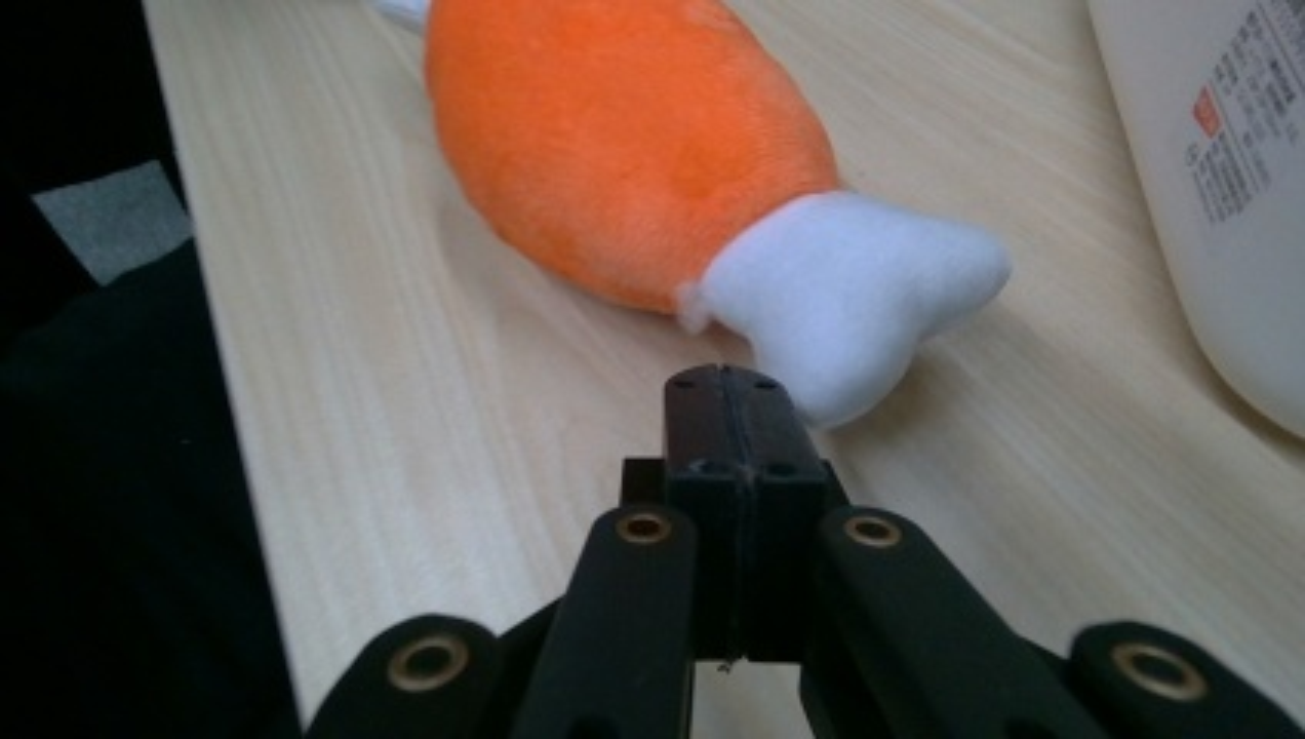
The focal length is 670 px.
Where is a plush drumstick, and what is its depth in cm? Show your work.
Pixel: (632, 130)
Opposite edges: (573, 279), (766, 55)
Size in the image = √((766 − 573)² + (279 − 55)²) = 296 px
Physical size ≈ 5.9 cm
Distance from the camera = focal length × physical size ÷ size in the image = 670 × 5.9 ÷ 296 = 13.4 cm
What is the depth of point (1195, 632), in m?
0.107
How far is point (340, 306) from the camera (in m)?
0.174
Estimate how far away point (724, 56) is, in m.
0.127
